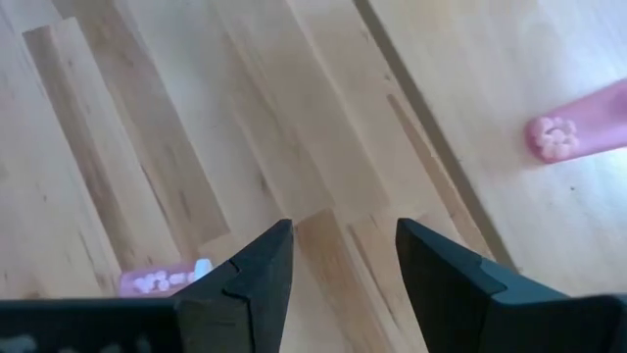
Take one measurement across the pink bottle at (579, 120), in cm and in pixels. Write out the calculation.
True size ≈ 2.6 cm
Edge pixels: (572, 102), (594, 153)
Apparent size = √((594 − 572)² + (153 − 102)²) = 56 px
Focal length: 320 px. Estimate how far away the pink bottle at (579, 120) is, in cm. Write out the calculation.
Depth = focal length × true size / apparent size = 320 × 2.6 / 56 = 14.9 cm
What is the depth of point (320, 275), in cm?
26.5
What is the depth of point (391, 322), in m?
0.267
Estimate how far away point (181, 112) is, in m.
0.272
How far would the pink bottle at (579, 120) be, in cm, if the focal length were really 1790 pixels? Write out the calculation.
Depth = focal length × true size / apparent size = 1790 × 2.6 / 56 = 83.1 cm
